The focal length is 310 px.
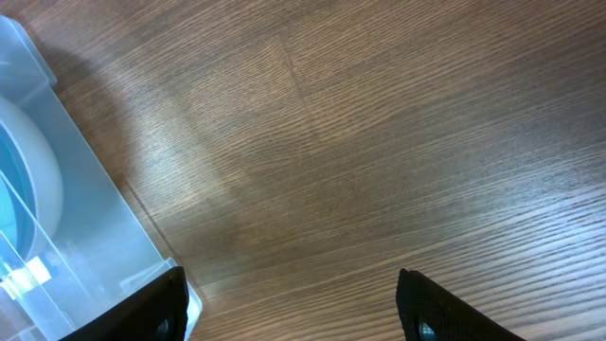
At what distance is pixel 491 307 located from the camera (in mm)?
279

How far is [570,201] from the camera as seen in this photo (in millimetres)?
248

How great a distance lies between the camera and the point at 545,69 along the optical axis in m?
0.23

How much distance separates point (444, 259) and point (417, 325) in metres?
0.22

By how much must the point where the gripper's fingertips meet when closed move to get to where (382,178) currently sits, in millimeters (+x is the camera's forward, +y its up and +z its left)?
(172, 27, -71)

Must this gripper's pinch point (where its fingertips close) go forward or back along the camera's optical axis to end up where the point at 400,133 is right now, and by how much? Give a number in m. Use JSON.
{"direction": "forward", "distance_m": 0.161}

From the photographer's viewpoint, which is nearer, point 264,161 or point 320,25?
point 320,25

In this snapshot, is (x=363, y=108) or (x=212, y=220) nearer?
(x=363, y=108)

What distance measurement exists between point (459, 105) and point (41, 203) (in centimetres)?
36.4

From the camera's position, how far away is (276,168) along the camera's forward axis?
0.28m

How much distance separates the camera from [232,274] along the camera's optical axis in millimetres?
311

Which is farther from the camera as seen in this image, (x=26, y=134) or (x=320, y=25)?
(x=26, y=134)

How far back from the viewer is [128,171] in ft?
0.99

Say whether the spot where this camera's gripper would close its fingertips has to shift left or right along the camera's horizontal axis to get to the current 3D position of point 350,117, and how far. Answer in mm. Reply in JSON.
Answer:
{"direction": "right", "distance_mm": 43}

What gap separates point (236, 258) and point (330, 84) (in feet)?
0.62

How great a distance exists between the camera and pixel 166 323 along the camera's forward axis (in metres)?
0.08

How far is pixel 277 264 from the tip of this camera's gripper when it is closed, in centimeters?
21.5

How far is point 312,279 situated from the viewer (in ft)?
0.98

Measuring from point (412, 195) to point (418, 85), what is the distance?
0.09 metres

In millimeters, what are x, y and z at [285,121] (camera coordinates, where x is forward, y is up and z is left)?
(268, 41, 13)

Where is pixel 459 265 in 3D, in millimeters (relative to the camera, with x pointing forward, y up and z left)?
(274, -87, -143)

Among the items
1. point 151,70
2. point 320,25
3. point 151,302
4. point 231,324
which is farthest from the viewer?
point 231,324

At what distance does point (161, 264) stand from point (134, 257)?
0.03 m

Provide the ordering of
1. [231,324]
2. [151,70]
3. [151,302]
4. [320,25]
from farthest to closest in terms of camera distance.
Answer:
[231,324] > [151,70] > [320,25] > [151,302]

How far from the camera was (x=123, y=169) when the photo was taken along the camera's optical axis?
0.30 m

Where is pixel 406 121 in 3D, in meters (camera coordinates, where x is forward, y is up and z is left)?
(0.253, 0.039, -0.088)

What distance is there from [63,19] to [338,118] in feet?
0.87
